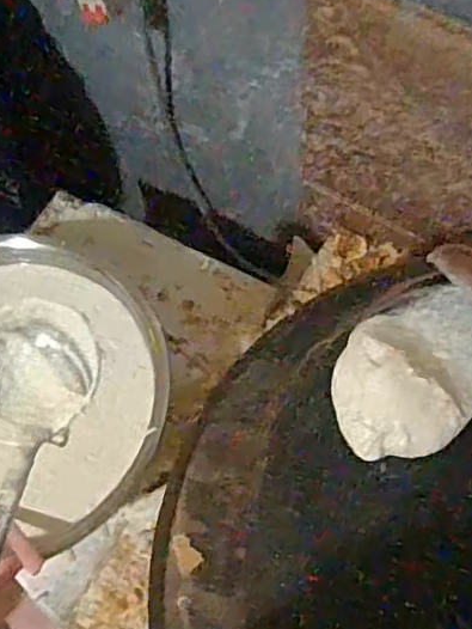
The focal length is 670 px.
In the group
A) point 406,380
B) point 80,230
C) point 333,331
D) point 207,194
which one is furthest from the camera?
point 207,194

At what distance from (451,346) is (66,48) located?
709 mm

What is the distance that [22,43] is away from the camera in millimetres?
948

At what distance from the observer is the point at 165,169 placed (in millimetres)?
1070

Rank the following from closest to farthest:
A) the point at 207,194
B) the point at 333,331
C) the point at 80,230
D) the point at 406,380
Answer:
the point at 406,380 < the point at 333,331 < the point at 80,230 < the point at 207,194

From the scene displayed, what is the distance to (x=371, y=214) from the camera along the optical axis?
0.881m

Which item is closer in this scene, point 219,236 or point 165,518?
point 165,518

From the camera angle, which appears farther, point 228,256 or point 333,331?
point 228,256

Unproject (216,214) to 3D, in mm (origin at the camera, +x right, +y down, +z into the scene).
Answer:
(-31, -159, 1099)

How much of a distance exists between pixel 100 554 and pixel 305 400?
0.394 meters

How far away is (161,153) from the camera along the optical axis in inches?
41.43

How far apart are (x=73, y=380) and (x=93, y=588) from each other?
13.28 inches

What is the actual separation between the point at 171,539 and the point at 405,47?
1.548 feet

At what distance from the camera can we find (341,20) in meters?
0.637

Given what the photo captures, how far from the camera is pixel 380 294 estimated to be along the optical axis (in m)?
0.588

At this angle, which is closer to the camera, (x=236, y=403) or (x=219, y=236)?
(x=236, y=403)

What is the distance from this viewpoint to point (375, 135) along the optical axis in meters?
0.739

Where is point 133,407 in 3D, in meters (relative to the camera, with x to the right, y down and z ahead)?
(-0.119, 0.109, 0.780)

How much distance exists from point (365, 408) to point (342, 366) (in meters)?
0.042

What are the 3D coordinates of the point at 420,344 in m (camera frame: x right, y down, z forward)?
(0.151, 0.026, 0.551)

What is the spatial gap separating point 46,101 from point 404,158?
0.542m

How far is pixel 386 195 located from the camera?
2.750ft

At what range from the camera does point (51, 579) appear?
768 millimetres
